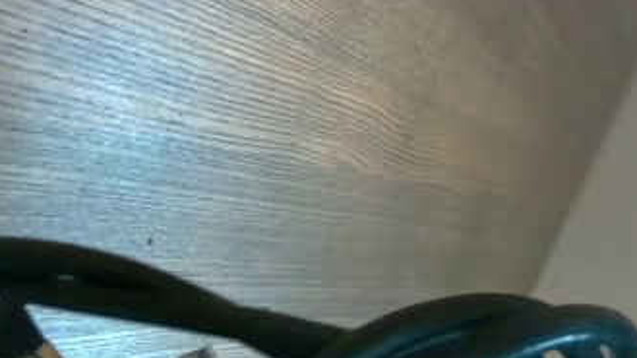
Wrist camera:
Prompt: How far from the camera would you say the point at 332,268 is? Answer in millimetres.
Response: I'd say 364 millimetres.

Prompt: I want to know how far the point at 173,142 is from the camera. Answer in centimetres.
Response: Depth: 23.4 centimetres.

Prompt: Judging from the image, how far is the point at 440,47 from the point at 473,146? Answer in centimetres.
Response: It's about 11.1 centimetres.

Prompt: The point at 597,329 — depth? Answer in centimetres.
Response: 10.3 centimetres, roughly.

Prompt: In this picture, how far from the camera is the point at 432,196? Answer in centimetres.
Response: 43.7 centimetres.

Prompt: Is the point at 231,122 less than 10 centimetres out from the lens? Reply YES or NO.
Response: NO.

